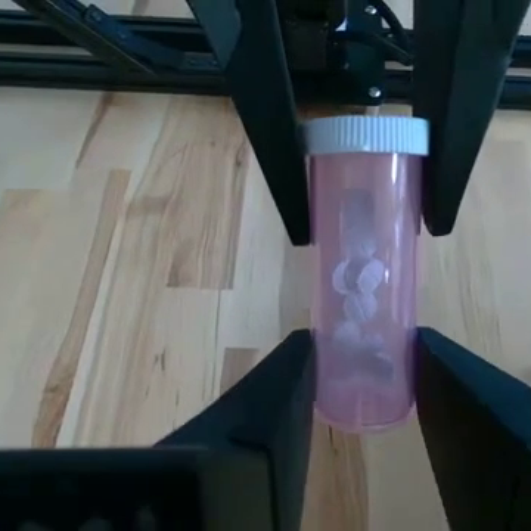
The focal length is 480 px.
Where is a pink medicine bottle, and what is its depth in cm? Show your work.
Location: (362, 295)
Edge pixels: (366, 117), (366, 429)
Size in the image = 429 - 117 = 312 px
True size ≈ 6.6 cm
Distance = focal length * true size / size in the image = 480 * 6.6 / 312 = 10.2 cm
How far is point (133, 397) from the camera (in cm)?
27.9
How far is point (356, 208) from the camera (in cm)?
10.1
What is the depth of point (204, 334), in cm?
29.9
